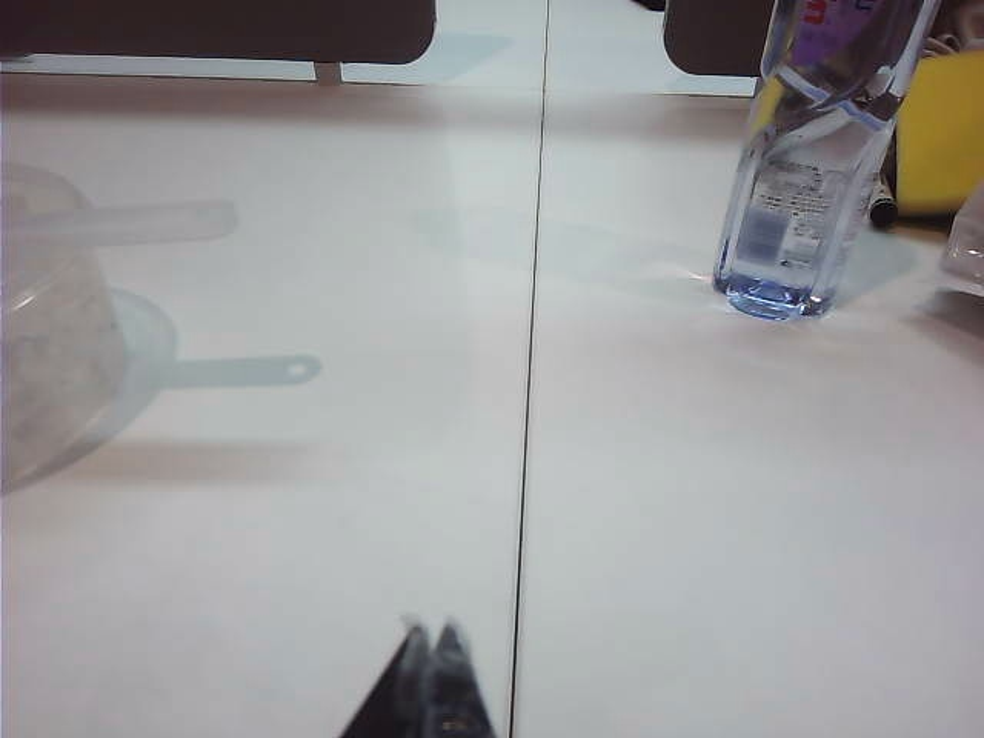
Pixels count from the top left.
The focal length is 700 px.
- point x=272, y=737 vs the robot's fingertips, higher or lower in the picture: lower
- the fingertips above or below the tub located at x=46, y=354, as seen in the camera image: below
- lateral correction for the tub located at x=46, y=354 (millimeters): 165 left
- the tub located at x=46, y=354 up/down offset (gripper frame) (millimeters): 52 down
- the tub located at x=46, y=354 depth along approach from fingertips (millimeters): 161
